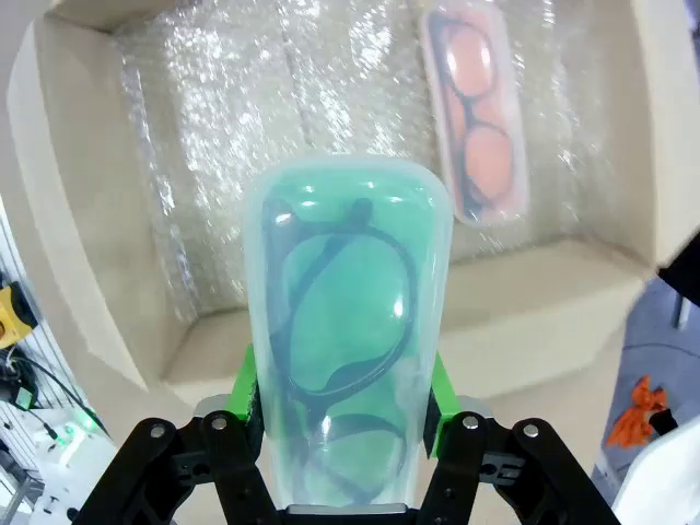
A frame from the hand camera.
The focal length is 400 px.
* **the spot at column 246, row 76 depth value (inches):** 10.1
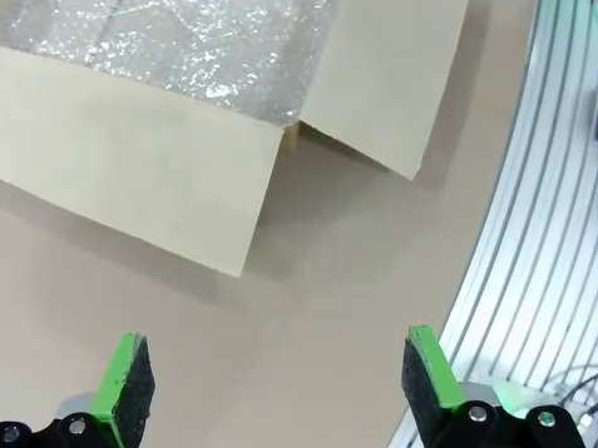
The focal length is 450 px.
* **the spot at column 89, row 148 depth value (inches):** 13.1
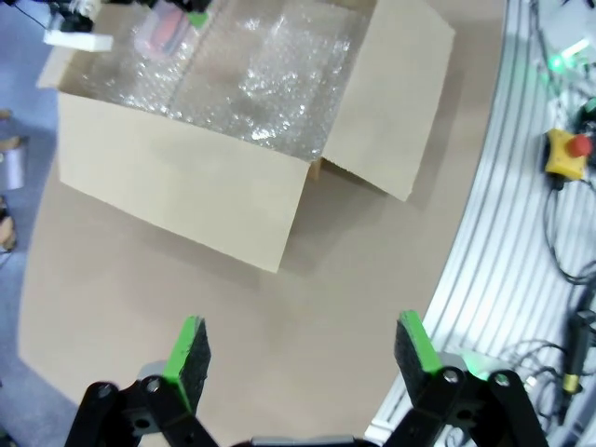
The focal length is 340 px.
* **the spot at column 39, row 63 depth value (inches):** 54.2
